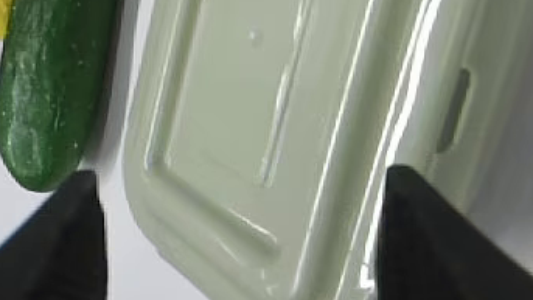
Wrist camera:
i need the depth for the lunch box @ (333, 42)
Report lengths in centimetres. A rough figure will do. 17 cm.
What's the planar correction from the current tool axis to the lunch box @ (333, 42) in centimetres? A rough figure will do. 2 cm right, 1 cm up.
